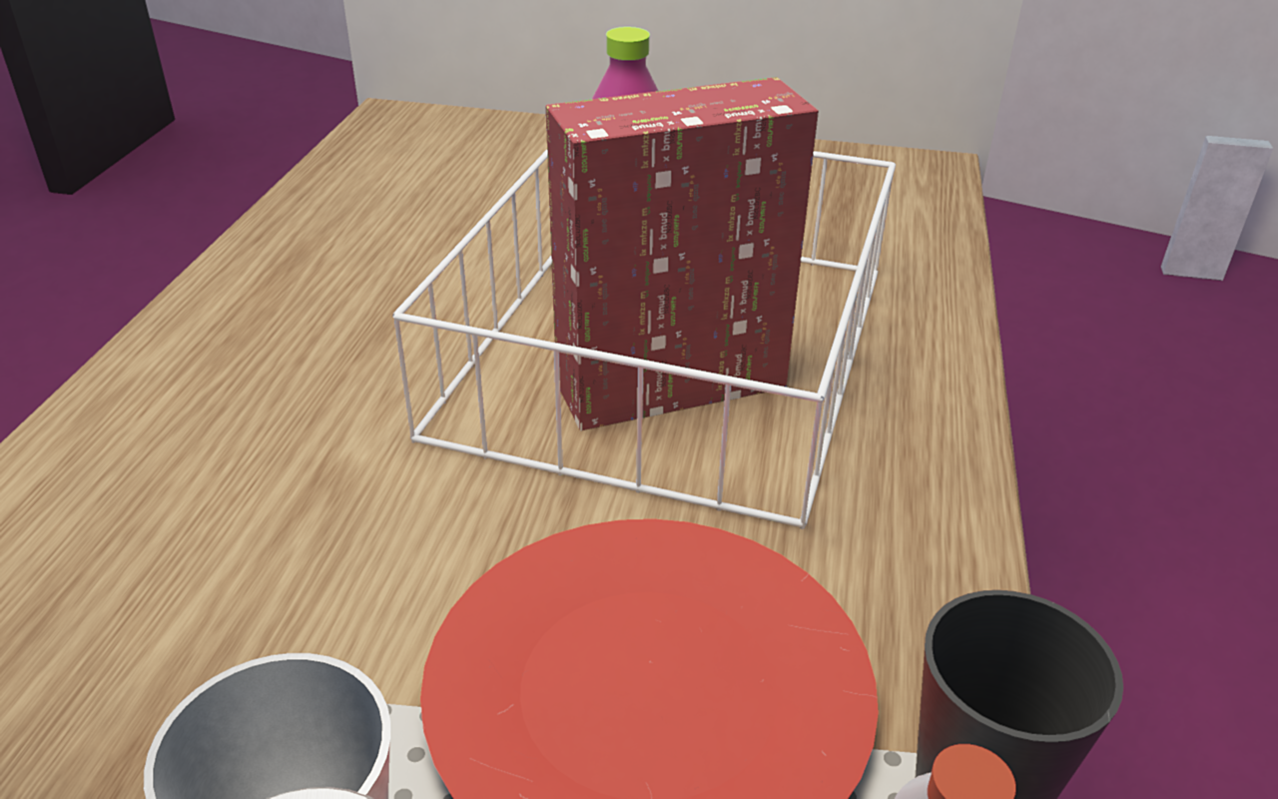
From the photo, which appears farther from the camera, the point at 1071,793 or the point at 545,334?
the point at 1071,793

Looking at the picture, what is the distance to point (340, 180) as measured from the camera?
3.456 ft

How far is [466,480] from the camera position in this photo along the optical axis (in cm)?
70.5

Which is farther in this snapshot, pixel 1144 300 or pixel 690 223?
pixel 1144 300

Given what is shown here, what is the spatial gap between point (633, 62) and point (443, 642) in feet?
1.372

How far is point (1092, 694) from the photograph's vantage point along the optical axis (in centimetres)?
47.2

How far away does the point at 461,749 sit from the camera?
0.528 m

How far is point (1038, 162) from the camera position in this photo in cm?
289.3

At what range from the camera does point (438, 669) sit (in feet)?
1.853

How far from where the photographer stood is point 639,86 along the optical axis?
0.768m

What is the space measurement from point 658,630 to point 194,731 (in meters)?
0.247

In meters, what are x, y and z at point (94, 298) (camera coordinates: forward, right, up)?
(2.523, -1.255, 0.234)

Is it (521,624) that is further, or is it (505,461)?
(505,461)

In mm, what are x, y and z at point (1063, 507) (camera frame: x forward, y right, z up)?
(1993, 774, -197)

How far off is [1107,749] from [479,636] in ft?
4.290

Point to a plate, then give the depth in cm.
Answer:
(648, 673), 57.7 cm

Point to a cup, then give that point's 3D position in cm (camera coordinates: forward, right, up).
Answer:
(1016, 687), at (51.2, 17.7, -13.5)

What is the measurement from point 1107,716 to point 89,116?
3156mm

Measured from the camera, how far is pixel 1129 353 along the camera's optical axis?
2400 mm
